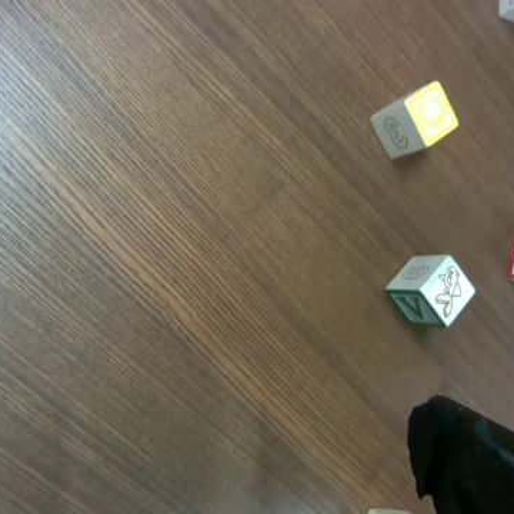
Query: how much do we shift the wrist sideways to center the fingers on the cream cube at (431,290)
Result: Roughly 13.1 cm to the right.
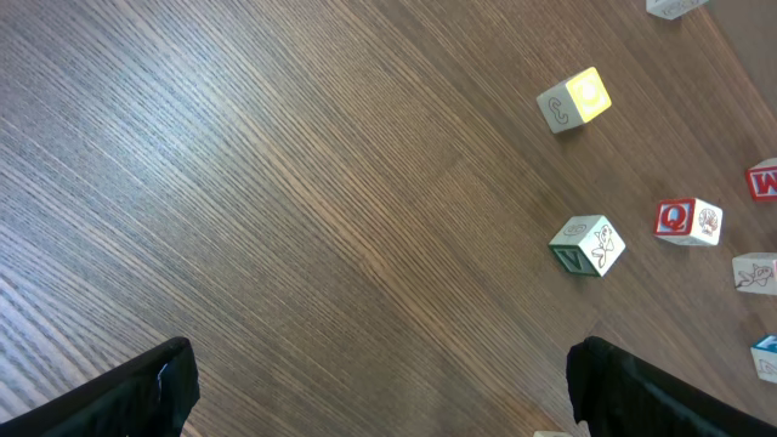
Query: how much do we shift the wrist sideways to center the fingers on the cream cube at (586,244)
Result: Roughly 13.0 cm to the right.
